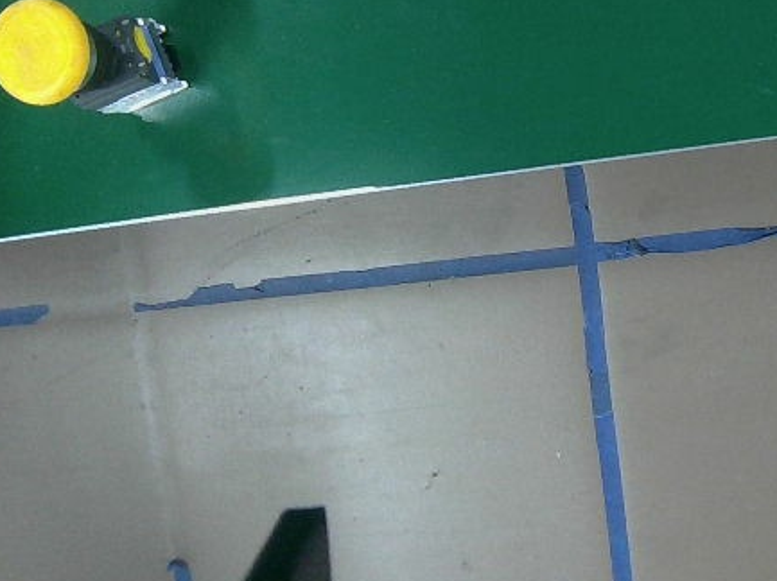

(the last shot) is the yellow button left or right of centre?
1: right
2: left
2
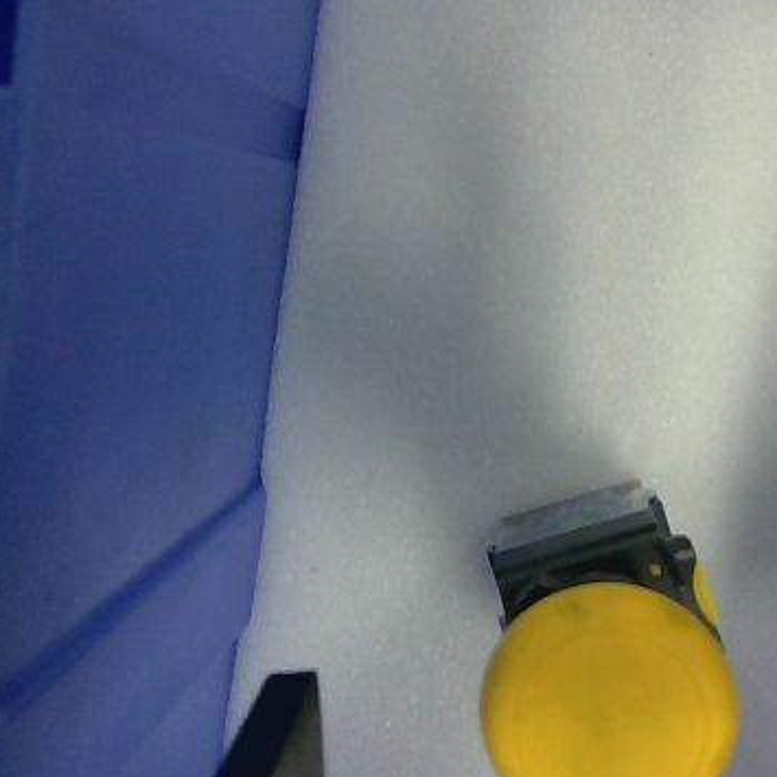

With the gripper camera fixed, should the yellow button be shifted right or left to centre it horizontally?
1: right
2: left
2
